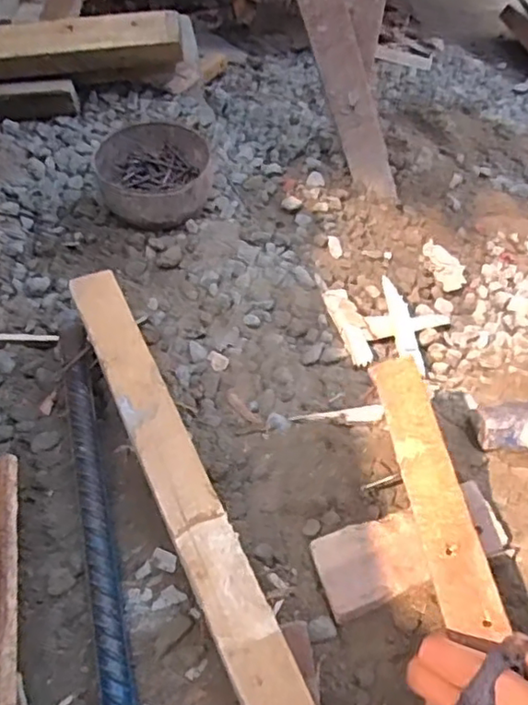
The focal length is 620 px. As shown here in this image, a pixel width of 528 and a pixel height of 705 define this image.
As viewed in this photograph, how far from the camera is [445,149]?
1108 mm

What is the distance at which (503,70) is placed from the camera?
1941 millimetres

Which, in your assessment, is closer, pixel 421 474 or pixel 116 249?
pixel 421 474

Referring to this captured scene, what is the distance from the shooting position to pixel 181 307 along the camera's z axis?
27.65 inches

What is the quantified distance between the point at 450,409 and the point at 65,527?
0.395m

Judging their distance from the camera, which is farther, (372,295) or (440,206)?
(440,206)

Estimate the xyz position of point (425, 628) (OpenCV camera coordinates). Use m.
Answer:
(0.123, 0.210, 0.469)

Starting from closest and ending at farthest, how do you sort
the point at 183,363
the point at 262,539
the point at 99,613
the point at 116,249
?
the point at 99,613
the point at 262,539
the point at 183,363
the point at 116,249

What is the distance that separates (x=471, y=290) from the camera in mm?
887

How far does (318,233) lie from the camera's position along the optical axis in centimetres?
81.3

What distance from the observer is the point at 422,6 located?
8.018ft

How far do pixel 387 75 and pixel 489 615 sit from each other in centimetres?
164.2

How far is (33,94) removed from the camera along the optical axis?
2.986ft

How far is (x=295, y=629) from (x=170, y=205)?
486mm

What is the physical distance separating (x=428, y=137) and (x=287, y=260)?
1.732 feet

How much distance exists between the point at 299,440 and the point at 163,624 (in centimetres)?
20.3

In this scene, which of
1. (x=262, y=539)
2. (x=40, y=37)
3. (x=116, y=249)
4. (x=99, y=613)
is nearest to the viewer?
(x=99, y=613)

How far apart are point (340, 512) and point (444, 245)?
0.526 m

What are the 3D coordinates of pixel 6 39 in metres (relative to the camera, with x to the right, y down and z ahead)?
(-0.355, -0.432, 0.880)

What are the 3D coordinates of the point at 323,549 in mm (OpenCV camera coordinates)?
(47, 153, 483)

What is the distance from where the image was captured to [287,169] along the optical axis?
0.882 metres

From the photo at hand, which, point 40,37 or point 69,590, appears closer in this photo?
point 69,590

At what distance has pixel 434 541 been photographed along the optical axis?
42.8 cm
